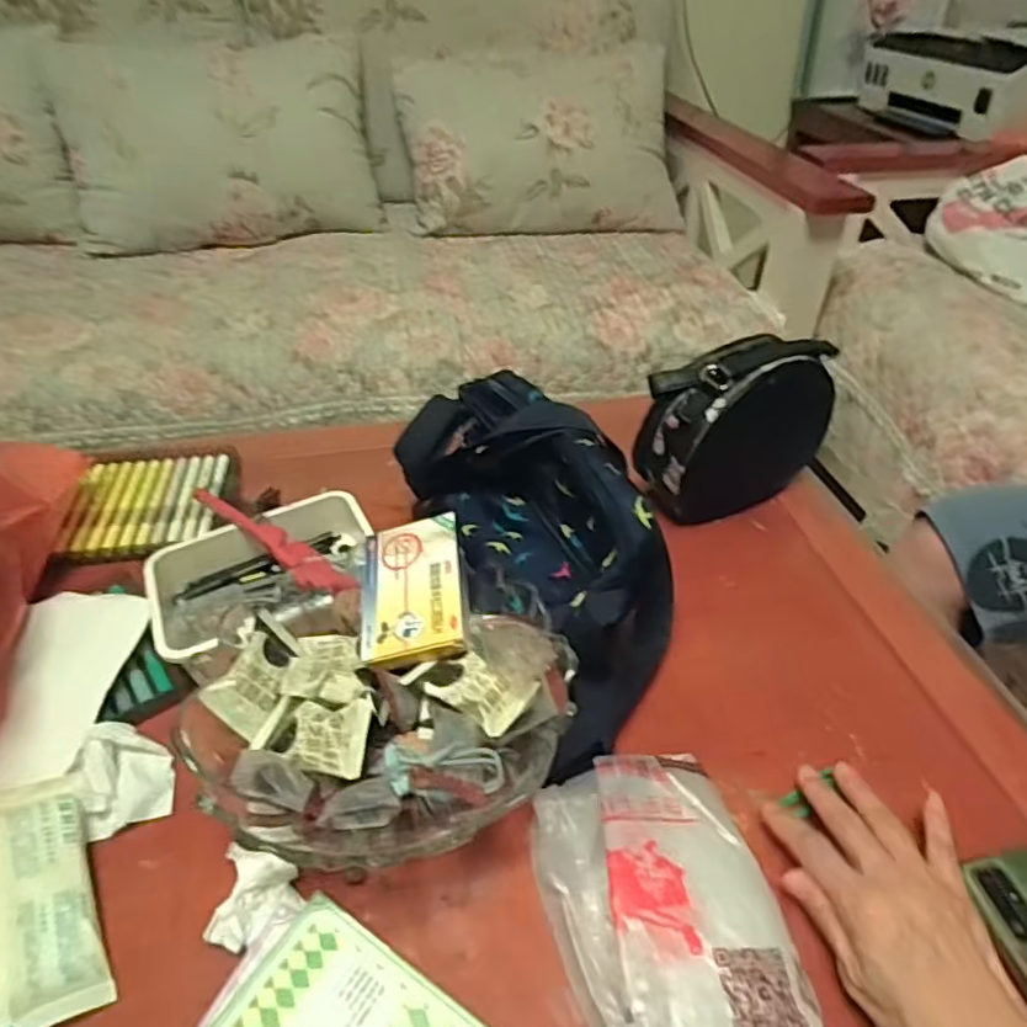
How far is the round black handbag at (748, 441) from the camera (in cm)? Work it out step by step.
Edge pixels: (639, 429), (828, 429)
True size ≈ 17.5 cm
Size in the image = 828 - 639 = 189 px
Focal length ≈ 700 px
Distance = focal length · true size / size in the image = 700 · 17.5 / 189 = 64.8 cm
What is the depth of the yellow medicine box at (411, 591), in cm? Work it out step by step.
Edge pixels: (411, 522), (411, 664)
True size ≈ 9.4 cm
Size in the image = 664 - 522 = 142 px
Distance = focal length · true size / size in the image = 700 · 9.4 / 142 = 46.3 cm
